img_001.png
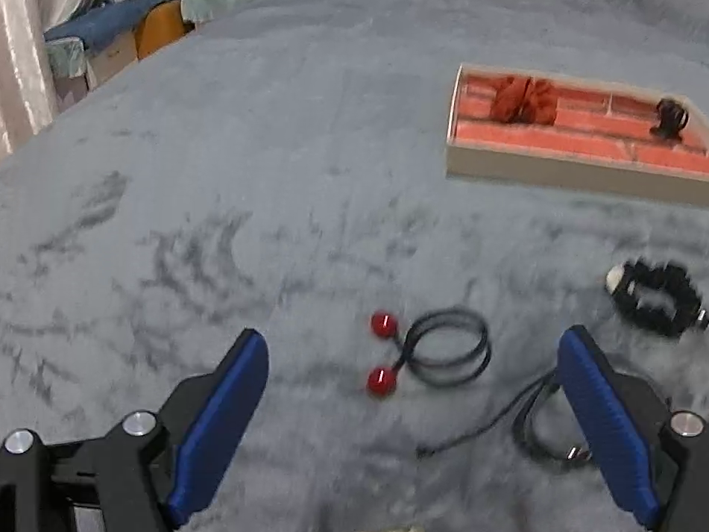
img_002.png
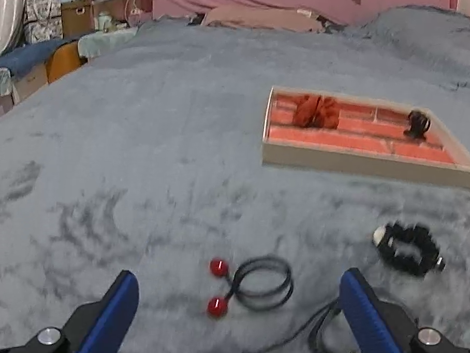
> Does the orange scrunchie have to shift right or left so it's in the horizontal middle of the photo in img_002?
left
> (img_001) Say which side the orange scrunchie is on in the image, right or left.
right
